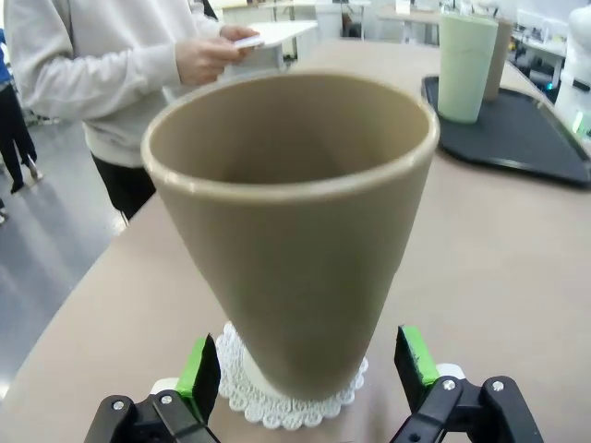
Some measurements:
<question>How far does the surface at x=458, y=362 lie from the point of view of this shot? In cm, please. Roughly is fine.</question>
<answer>~18 cm.</answer>
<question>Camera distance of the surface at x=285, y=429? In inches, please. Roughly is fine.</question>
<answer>~7 in.</answer>
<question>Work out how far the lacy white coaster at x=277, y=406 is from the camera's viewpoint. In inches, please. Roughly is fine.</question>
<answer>~7 in.</answer>
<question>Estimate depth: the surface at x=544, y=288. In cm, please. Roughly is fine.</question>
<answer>~22 cm.</answer>
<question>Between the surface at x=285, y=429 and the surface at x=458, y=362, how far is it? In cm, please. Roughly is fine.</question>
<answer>~12 cm.</answer>
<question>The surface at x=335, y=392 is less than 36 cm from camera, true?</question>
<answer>Yes.</answer>
